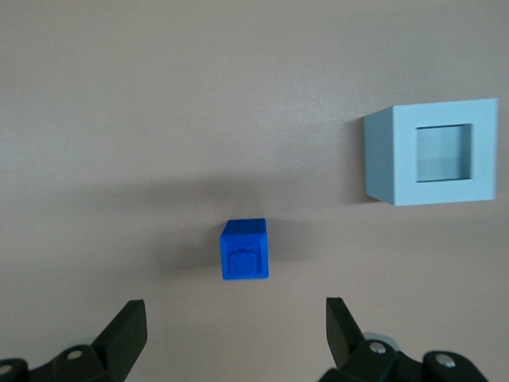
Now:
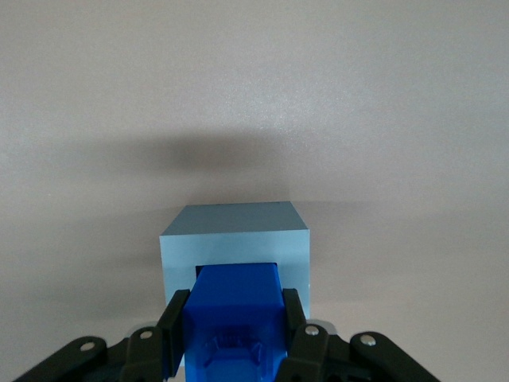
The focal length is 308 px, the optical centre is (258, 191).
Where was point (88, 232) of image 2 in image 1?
[291, 138]
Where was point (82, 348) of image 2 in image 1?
on the gripper
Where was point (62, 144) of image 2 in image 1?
[278, 69]
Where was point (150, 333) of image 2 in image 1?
on the gripper
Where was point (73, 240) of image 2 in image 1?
[279, 144]
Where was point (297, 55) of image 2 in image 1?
out of view
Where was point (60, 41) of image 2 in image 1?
out of view
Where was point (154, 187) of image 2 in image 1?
[344, 101]
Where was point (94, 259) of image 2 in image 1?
[294, 160]
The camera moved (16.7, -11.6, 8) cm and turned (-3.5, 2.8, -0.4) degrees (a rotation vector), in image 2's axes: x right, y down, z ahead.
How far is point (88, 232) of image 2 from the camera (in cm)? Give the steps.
Match in image 1: (291, 138)
Lens distortion: small
Without the rotation = (291, 138) rotated by (3.5, -2.8, 0.4) degrees = (277, 119)
Parallax in x = 277 - 88 = 189 px
Pixels from centre = 277 - 258 = 19 px
Depth = (focal length × move right - pixels from centre × move ahead) / parallax = (308 × 16.7 - 19 × 8) / 189 = (5143.6 - 152) / 189 = 4991.6 / 189 = 26.4 cm
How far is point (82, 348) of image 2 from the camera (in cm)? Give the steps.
Match in image 1: it moves with the camera, so can't triangulate
Estimated depth ≈ 9.9 cm
